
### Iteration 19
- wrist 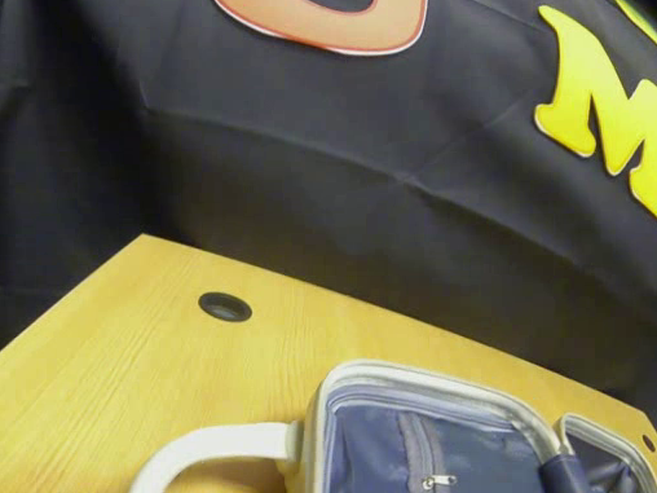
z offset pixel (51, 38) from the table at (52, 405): 19.7 cm
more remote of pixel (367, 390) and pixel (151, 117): Pixel (151, 117)

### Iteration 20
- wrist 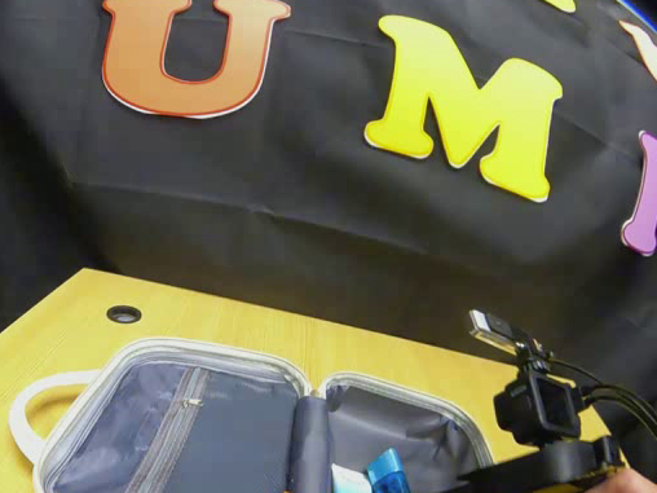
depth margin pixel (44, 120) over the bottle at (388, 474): 19.3 cm
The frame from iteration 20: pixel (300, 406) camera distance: 35.6 cm
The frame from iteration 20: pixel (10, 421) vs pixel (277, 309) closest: Pixel (10, 421)
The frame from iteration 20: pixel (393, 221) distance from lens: 65.9 cm
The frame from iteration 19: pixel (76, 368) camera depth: 19.6 cm
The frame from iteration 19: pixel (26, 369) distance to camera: 17.4 cm
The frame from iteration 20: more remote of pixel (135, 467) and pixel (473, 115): Pixel (473, 115)
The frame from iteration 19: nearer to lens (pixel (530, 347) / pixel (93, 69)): Pixel (93, 69)
